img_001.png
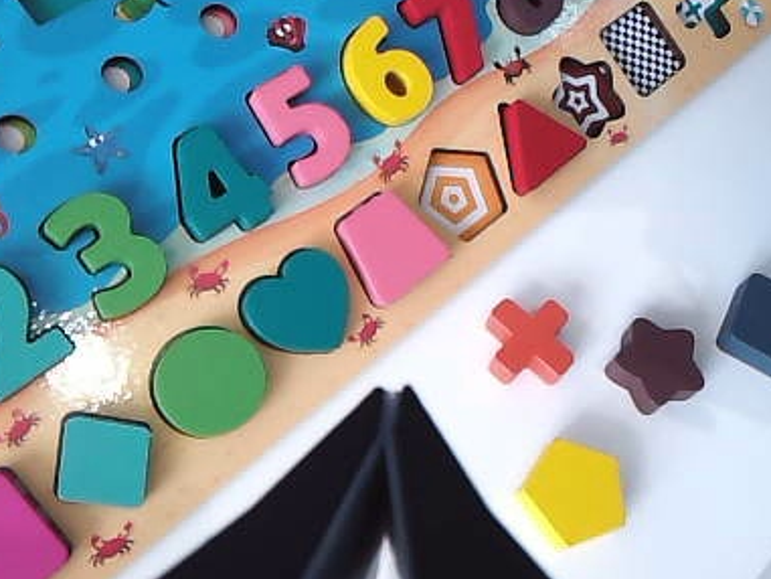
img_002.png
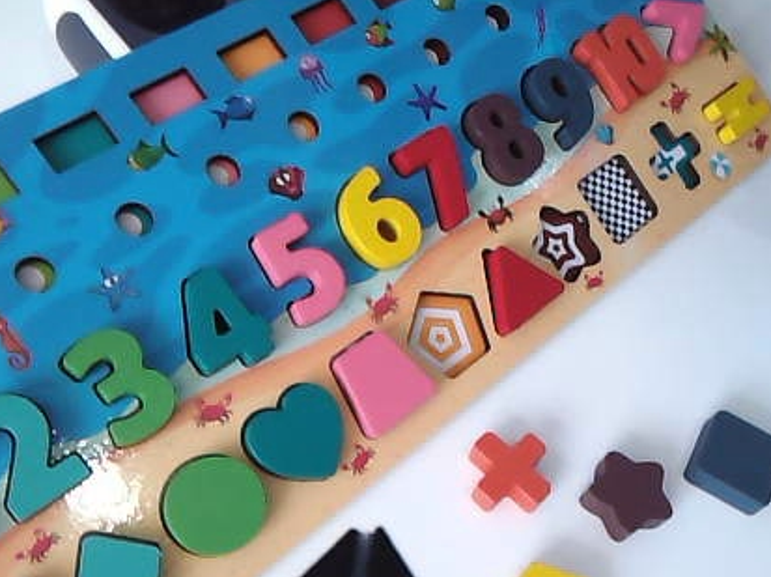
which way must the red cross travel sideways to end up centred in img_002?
left
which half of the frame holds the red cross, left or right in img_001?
right
